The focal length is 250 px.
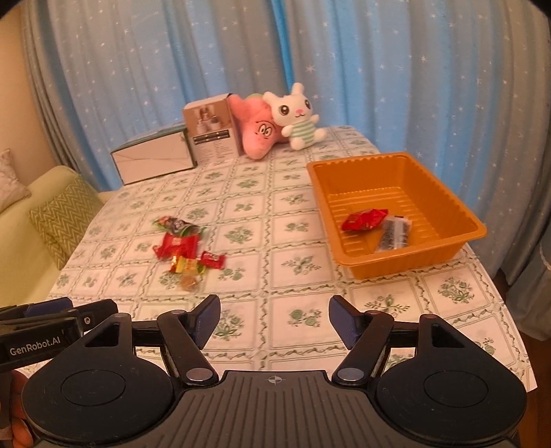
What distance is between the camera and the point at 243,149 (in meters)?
0.754

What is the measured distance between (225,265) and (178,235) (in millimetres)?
126

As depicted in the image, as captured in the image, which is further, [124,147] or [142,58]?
[142,58]

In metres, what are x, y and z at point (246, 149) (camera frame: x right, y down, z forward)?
(-0.078, -0.203, 0.680)

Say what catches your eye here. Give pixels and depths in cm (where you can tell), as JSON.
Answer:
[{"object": "red packet", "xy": [365, 219], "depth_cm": 37.1}, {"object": "orange tray", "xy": [410, 265], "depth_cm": 29.9}, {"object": "dark clear-wrapped packet", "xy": [394, 234]}]

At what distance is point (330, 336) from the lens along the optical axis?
263mm

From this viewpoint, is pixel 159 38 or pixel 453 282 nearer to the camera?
pixel 453 282

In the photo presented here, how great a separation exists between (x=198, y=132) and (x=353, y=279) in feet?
1.953

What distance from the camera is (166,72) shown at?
0.872 m

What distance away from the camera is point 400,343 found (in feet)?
0.254

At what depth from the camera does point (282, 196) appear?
0.516m

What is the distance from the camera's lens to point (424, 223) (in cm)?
37.9

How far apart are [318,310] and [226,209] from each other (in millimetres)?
296

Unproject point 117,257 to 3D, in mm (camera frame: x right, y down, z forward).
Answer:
(-320, 64, 450)

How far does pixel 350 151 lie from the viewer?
637 mm

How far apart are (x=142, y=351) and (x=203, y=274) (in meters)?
0.155

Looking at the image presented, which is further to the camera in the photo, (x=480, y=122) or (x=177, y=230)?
(x=480, y=122)

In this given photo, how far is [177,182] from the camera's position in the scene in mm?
672
